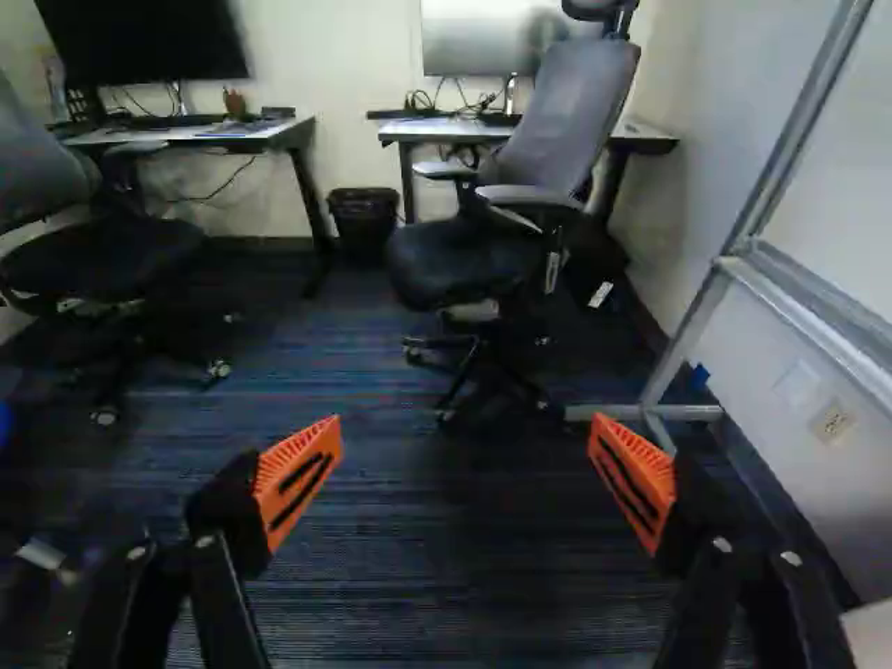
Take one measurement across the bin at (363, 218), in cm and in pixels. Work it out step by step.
Actual size ≈ 42.9 cm
Edges: (363, 188), (363, 265)
Size in the image = 265 − 188 = 77 px
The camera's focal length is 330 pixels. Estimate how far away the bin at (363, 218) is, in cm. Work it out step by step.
Depth = focal length × actual size ÷ size in the image = 330 × 42.9 ÷ 77 = 183.9 cm
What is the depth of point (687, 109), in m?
1.320
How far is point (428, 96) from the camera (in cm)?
166.6
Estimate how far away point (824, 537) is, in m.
0.801
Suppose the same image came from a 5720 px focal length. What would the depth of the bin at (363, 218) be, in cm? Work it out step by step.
Depth = focal length × actual size ÷ size in the image = 5720 × 42.9 ÷ 77 = 3186.9 cm
